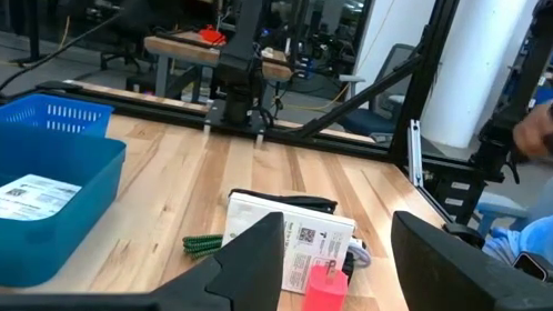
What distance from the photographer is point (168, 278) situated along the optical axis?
1.116 feet

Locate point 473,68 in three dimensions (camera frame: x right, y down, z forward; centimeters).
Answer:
(244.6, -108.4, 426.8)

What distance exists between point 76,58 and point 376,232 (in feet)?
17.138

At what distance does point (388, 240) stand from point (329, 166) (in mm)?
249

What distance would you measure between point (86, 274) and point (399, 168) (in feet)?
2.139

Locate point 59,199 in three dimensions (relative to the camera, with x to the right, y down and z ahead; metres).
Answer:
(-0.225, 0.046, 0.392)

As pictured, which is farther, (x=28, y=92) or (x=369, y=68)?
(x=369, y=68)

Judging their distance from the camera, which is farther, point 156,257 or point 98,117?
point 98,117

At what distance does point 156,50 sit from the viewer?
1.994 m

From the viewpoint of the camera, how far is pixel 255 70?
704 millimetres

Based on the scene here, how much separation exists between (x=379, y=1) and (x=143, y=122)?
4.316m

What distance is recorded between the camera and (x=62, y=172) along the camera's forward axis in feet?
1.460

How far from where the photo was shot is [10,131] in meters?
0.434

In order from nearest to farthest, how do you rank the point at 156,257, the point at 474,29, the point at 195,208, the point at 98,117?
the point at 156,257
the point at 195,208
the point at 98,117
the point at 474,29

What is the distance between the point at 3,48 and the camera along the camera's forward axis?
4392 mm

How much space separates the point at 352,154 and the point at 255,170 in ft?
0.885

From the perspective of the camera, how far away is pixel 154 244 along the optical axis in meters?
0.383

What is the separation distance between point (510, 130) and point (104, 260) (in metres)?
0.803

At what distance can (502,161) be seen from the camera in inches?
31.78

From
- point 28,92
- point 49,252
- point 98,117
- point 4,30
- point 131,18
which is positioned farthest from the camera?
point 4,30

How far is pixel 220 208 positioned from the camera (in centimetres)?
47.9

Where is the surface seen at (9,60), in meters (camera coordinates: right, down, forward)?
(-2.755, -0.981, 3.988)
